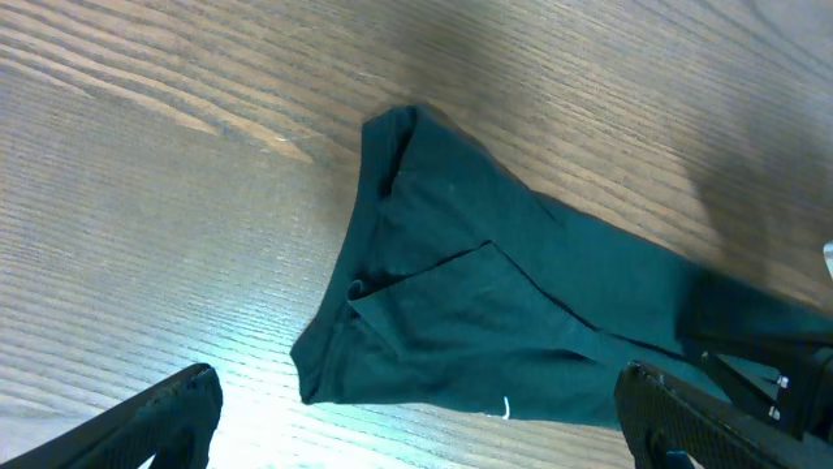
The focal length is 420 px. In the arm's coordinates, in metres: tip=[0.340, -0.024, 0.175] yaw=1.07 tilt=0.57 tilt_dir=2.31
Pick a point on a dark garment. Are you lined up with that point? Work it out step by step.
Dark garment: pixel (499, 300)
Where the gripper would land: (359, 310)
Gap right in the picture ≈ 0.096 m
Gap up in the picture ≈ 0.006 m
Picture right, in the arm's axes = (cos(yaw), sin(yaw)) = (cos(1.07), sin(1.07)) = (0.480, 0.877)
Picture up, in the arm's axes = (-sin(yaw), cos(yaw)) = (-0.877, 0.480)
Move = gap right × picture right + gap up × picture up = 0.096 × (0.480, 0.877) + 0.006 × (-0.877, 0.480) = (0.041, 0.087) m
Target = tip + move = (0.340, -0.024) + (0.041, 0.087) = (0.381, 0.063) m
Length of the move = √(0.041² + 0.087²) = 0.096 m
Lined up (within 0.02 m)? 0.096 ≥ 0.02, so no
